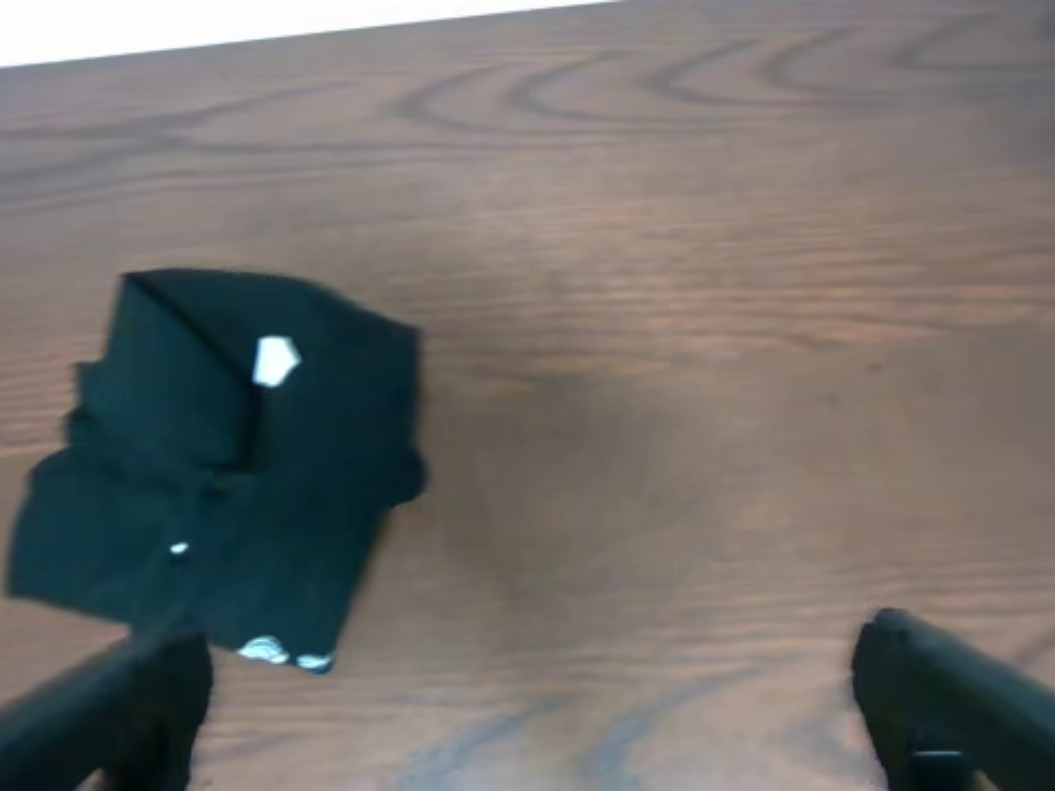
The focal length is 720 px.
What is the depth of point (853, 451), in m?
0.428
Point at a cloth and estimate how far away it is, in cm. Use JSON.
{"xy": [229, 475], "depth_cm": 37.1}
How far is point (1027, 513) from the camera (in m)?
0.410
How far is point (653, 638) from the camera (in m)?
0.385
